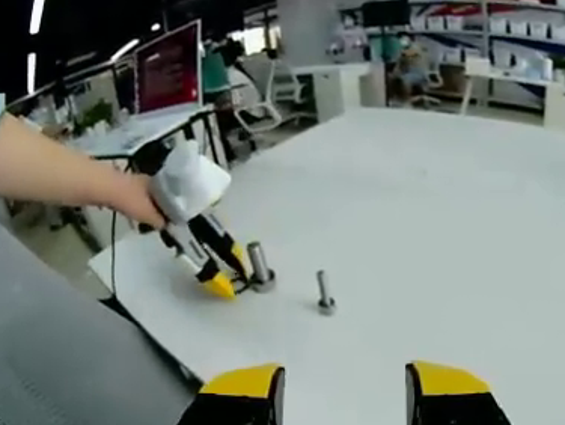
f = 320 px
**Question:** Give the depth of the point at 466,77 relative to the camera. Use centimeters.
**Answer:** Close to 400.5 centimeters.

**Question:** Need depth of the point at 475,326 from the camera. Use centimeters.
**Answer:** Close to 27.9 centimeters.

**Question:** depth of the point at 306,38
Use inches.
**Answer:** It's about 232.5 inches away.

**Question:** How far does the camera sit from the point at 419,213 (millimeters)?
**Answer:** 495 millimeters or so.

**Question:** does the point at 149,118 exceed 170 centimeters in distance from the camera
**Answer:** no

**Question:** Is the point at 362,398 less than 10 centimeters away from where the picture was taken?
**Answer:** no

